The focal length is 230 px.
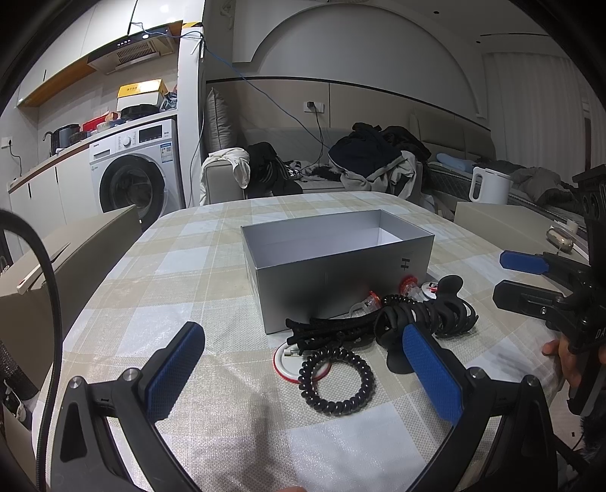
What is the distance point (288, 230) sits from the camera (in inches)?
9.92

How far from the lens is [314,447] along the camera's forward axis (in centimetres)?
10.0

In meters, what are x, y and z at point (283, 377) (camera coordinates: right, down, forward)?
(-0.013, 0.083, 0.147)

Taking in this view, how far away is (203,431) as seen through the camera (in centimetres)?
10.4

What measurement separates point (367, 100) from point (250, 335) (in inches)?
87.13

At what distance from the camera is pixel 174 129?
1.00m

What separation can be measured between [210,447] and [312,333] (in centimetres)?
10.7

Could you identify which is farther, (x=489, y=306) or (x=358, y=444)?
(x=489, y=306)

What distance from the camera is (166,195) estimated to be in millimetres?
1094

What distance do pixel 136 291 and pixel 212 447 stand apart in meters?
0.22

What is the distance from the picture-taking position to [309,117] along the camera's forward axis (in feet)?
5.42

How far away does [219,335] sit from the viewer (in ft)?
0.60

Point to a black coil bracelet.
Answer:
[335, 380]

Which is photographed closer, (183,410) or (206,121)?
(183,410)

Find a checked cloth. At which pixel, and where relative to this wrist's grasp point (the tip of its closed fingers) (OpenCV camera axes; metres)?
(182,265), offset (-0.168, -0.026, 0.164)

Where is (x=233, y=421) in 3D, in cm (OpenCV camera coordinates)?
(-4.3, 10.1, 11.5)

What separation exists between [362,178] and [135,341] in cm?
125.9

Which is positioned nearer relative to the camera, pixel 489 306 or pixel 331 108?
pixel 489 306

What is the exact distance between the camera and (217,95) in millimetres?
1053
